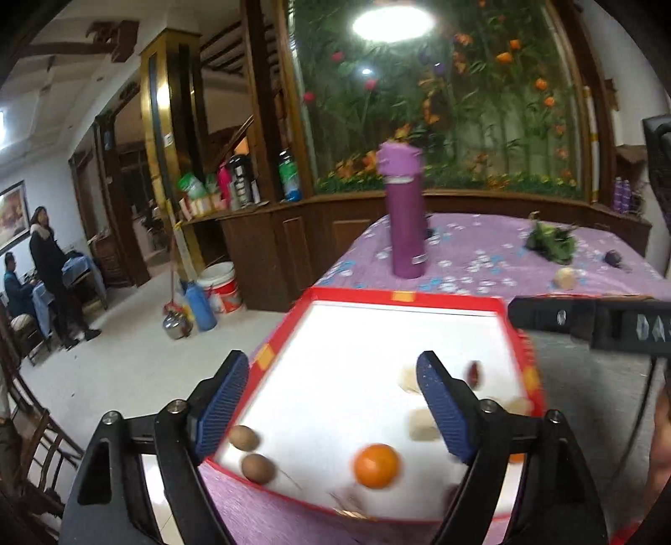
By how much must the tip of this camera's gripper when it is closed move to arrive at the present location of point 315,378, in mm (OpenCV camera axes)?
(-17, 58, 111)

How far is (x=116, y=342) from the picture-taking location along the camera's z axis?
5.584ft

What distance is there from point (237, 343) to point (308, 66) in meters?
1.808

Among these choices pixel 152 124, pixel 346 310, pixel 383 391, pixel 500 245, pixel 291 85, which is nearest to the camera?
pixel 383 391

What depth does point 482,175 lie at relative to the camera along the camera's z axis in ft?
3.879

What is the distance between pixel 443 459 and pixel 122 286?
420.1 cm

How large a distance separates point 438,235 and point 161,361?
182.3cm

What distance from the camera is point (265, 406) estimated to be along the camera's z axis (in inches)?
8.37

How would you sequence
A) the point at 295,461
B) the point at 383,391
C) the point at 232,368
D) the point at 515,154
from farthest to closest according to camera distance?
the point at 515,154
the point at 383,391
the point at 295,461
the point at 232,368

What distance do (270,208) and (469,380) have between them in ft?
4.841

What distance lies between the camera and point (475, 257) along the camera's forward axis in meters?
0.456

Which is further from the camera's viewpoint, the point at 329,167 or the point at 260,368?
the point at 329,167

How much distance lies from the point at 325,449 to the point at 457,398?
0.139m

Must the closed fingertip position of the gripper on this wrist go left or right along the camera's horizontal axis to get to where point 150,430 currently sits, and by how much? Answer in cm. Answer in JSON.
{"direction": "left", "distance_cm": 5.9}

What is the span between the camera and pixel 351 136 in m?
1.318

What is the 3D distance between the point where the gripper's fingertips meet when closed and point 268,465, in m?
0.111

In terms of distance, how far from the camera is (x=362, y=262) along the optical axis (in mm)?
488

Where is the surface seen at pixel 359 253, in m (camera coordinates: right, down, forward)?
(0.054, -0.061, 0.527)

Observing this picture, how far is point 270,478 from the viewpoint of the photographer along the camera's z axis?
14.7 cm

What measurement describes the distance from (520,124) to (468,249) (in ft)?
4.033

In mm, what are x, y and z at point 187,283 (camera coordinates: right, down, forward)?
(-1215, -4, 1925)

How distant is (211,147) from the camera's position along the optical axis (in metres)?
1.810

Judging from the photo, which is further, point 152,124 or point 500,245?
point 152,124

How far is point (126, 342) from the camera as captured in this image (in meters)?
1.697

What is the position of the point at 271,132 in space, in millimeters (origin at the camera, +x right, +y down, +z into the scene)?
(-397, -970, 1426)

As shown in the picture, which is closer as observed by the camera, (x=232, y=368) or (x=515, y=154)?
(x=232, y=368)

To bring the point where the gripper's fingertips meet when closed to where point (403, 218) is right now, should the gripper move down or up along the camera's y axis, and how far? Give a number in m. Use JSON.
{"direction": "up", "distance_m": 0.136}
